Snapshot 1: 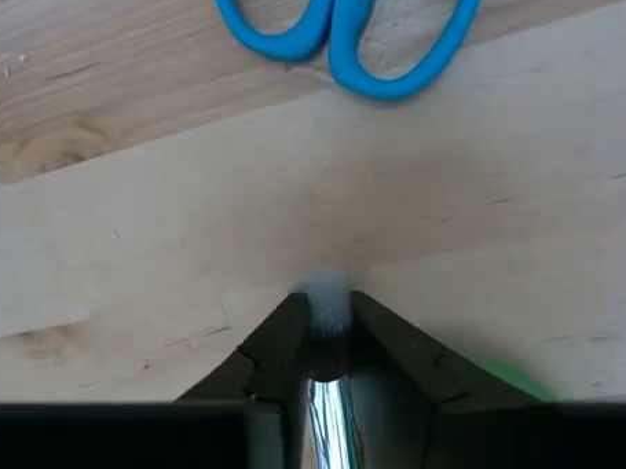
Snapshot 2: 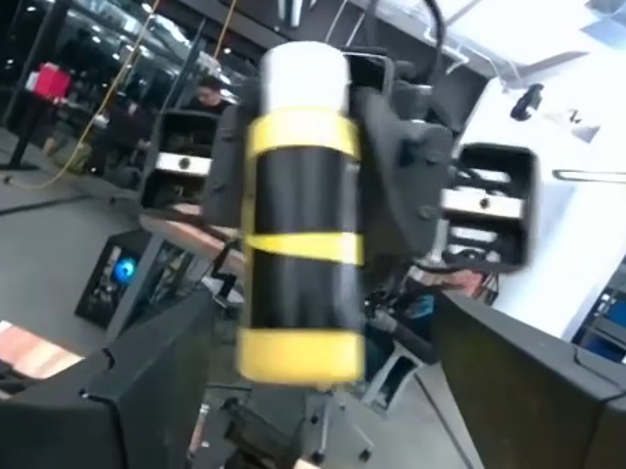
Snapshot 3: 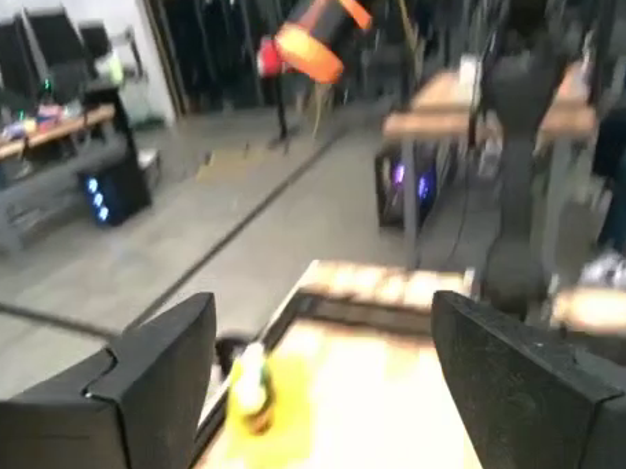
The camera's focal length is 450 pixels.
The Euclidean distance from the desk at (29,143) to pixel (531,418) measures 368.0 cm.
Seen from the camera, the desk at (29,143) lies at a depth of 305.1 cm.
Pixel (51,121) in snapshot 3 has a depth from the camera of 331.9 cm.
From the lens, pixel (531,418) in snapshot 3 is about 7.3 cm away.
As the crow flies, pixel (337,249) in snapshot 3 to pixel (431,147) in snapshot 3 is 79.9 cm.
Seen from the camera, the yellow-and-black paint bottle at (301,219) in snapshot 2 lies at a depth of 12.3 cm.
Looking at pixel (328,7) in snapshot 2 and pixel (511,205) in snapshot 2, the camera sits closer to pixel (511,205) in snapshot 2.
